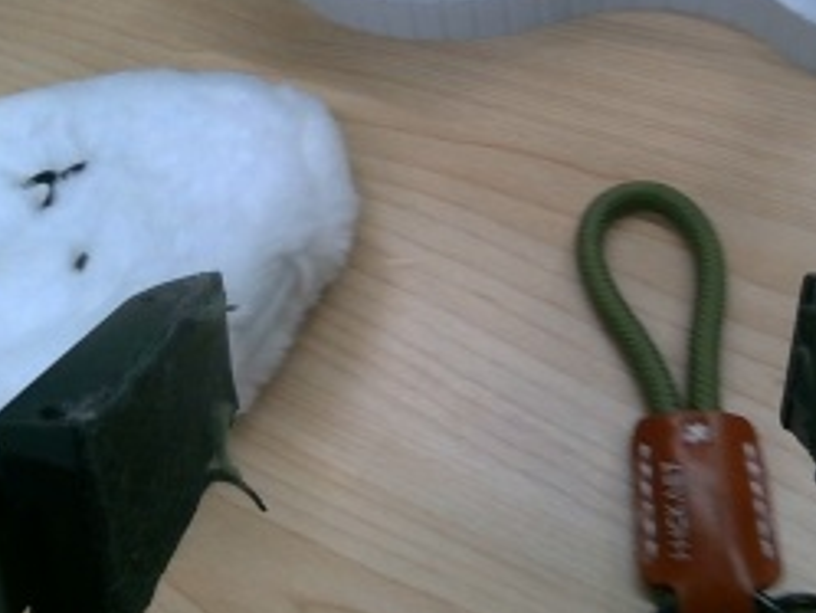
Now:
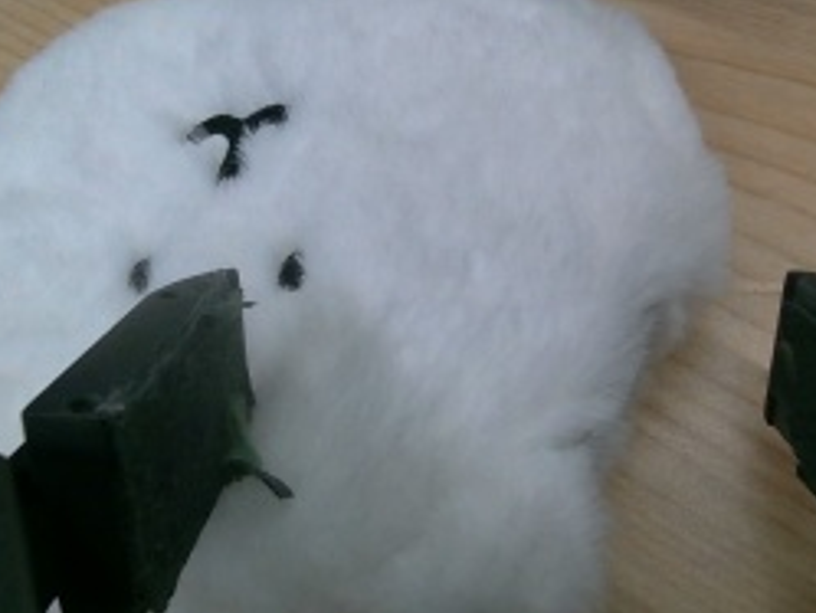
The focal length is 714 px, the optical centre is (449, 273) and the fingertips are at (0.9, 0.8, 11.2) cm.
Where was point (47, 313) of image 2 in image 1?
out of view
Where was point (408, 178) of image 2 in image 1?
[150, 195]
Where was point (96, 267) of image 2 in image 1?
out of view
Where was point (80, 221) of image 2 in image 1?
out of view
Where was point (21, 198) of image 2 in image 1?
out of view
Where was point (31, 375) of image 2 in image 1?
out of view
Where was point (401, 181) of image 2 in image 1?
[147, 198]
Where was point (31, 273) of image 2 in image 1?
out of view
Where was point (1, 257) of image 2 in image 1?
out of view
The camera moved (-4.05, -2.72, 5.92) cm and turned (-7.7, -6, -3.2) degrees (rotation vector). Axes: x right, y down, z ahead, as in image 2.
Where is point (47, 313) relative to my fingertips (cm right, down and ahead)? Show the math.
Same point in image 1: out of view, so can't triangulate
Estimated depth: about 11.3 cm
Right of the camera = (x - centre x) * depth / focal length = (47 - 449) * 11.3 / 714 = -6.4 cm
Down from the camera = (y - centre y) * depth / focal length = (313 - 273) * 11.3 / 714 = 0.6 cm
Offset = (right, down, depth) - fingertips = (-6.4, 0.6, 11.3) - (0.9, 0.8, 11.2) = (-7.3, -0.2, 0.1) cm
Between the fingers? no
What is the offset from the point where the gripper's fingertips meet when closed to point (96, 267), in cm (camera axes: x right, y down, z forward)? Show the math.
Same point in image 1: out of view, so can't triangulate
Estimated depth: about 11.8 cm
Right of the camera = (x - centre x) * depth / focal length = (96 - 449) * 11.8 / 714 = -5.8 cm
Down from the camera = (y - centre y) * depth / focal length = (267 - 273) * 11.8 / 714 = -0.1 cm
Offset = (right, down, depth) - fingertips = (-5.8, -0.1, 11.8) - (0.9, 0.8, 11.2) = (-6.7, -0.9, 0.6) cm
Between the fingers? no
